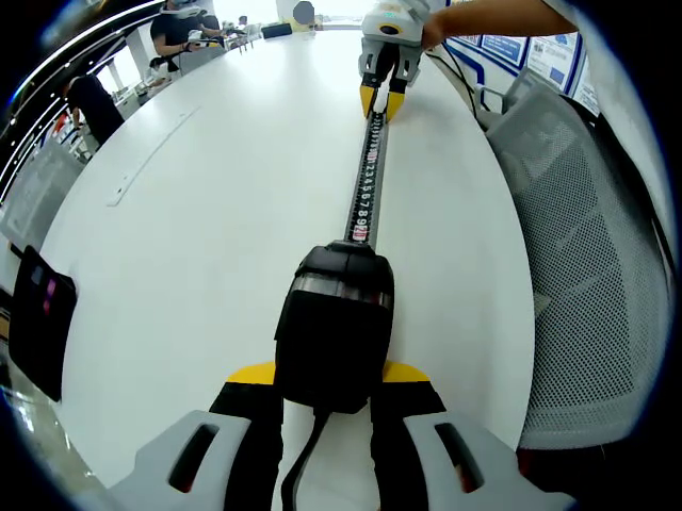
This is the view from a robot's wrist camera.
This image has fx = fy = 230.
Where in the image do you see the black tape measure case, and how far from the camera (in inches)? (x=336, y=329), 3.0 inches
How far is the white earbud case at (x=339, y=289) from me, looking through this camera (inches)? Can't see any white earbud case
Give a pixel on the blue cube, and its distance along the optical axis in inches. Not in view
